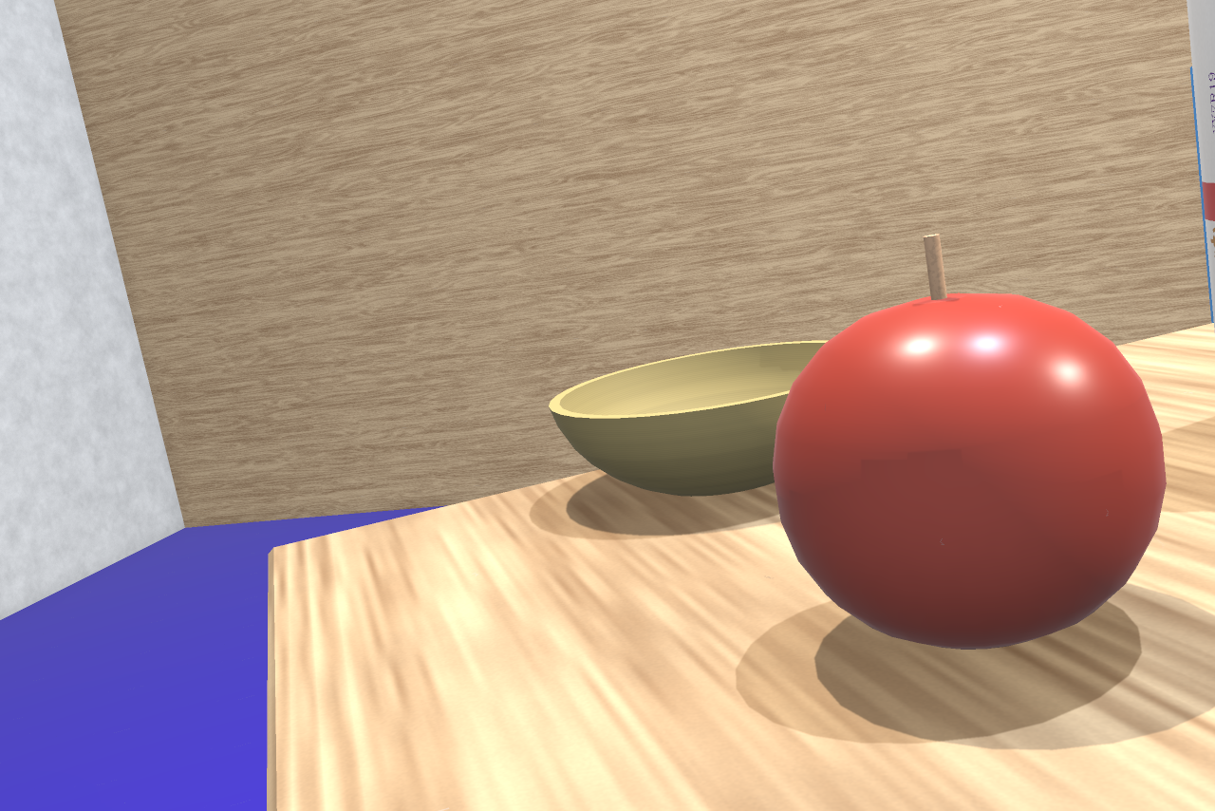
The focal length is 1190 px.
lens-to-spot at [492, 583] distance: 0.9 ft
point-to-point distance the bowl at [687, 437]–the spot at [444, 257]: 11.7 ft
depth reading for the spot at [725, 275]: 11.5 ft
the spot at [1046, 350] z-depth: 0.6 ft
